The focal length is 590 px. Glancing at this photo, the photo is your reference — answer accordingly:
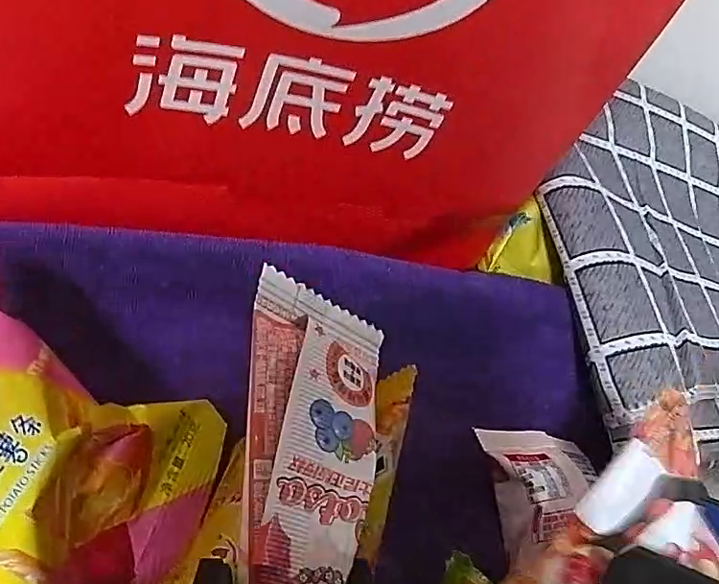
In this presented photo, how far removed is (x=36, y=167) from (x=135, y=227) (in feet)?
0.129

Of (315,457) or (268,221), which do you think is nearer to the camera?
(315,457)

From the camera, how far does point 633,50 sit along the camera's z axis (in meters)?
0.174

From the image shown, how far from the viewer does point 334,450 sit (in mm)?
108

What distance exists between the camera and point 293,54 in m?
0.151

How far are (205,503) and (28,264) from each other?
0.092 metres

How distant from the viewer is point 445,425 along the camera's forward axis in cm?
21.5

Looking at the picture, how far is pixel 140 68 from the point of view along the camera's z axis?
142 mm

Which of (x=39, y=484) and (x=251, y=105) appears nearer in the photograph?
(x=39, y=484)

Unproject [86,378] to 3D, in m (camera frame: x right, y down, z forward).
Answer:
(-0.085, 0.025, 0.169)

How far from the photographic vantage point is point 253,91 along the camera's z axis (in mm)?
158

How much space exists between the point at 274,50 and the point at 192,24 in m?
0.023

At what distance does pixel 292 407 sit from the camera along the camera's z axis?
0.108 metres

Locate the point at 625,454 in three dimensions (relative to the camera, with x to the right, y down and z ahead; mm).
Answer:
(80, 43, 157)

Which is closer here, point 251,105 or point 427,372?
point 251,105

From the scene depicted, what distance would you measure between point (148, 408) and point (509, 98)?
0.143m

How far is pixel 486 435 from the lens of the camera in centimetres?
20.2

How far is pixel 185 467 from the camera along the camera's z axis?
0.144m

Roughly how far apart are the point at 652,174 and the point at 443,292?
0.189m

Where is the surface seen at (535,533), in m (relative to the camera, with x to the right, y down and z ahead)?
(0.062, 0.078, 0.181)

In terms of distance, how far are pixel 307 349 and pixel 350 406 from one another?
0.014 m

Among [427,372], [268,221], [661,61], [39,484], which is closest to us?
[39,484]

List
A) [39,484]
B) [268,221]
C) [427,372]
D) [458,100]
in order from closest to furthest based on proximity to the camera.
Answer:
[39,484] < [458,100] < [268,221] < [427,372]
